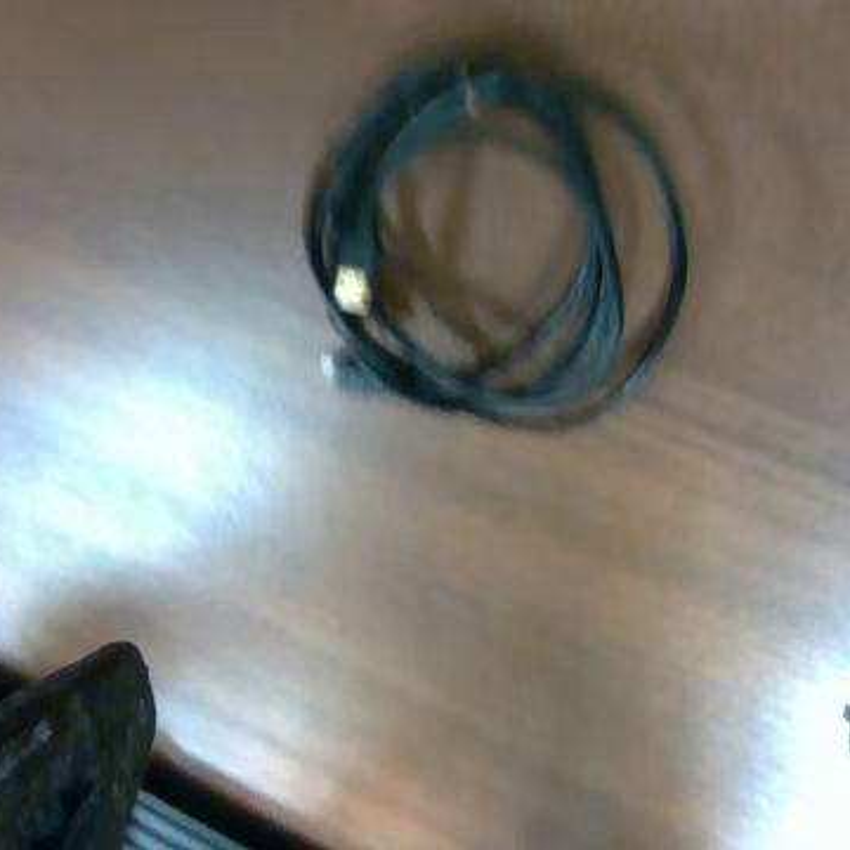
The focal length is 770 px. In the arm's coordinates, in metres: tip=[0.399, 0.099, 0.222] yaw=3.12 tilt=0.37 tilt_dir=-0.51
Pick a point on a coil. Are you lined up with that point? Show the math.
Coil: at (570, 355)
Where the gripper would land: (698, 370)
Offset right in the picture: about -0.052 m
Offset up in the picture: about 0.003 m
Picture right, in the arm's axes = (cos(yaw), sin(yaw)) = (cos(3.12), sin(3.12)) = (-1.000, 0.022)
Picture up, in the arm's axes = (-sin(yaw), cos(yaw)) = (-0.022, -1.000)
Move = offset right * picture right + offset up * picture up = -0.052 * (-1.000, 0.022) + 0.003 * (-0.022, -1.000) = (0.052, -0.004) m
Goal = tip + move = (0.399, 0.099) + (0.052, -0.004) = (0.451, 0.095) m
Length of the move = sqrt(0.052^2 + (-0.004)^2) = 0.052 m
Lined up (within 0.02 m)? 0.052 >= 0.02, so no
